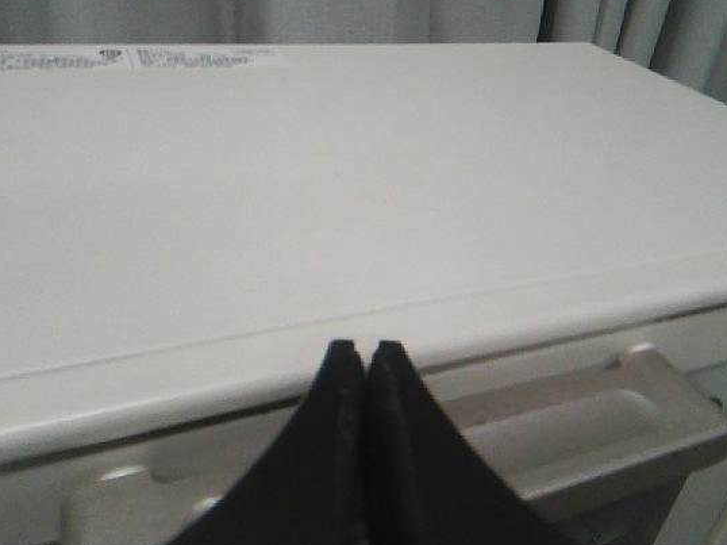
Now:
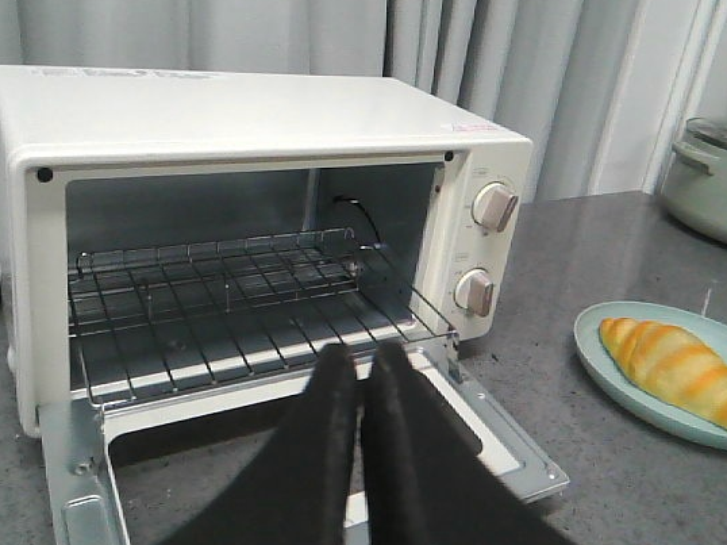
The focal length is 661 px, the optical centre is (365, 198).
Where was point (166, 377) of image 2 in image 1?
out of view
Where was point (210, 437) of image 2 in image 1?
out of view
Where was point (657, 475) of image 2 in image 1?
out of view
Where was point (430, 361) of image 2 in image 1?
out of view
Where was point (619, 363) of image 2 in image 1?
out of view
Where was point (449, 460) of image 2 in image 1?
on the gripper
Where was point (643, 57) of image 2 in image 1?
out of view
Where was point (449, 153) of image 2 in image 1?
out of view
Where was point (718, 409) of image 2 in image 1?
out of view
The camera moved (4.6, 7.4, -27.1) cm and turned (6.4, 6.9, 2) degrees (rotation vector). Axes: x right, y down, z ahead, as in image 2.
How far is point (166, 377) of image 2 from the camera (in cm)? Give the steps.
Same point in image 1: out of view, so can't triangulate
Depth by eye: about 43.7 cm
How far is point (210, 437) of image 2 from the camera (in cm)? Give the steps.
Same point in image 1: out of view, so can't triangulate
Depth by eye: about 44.6 cm
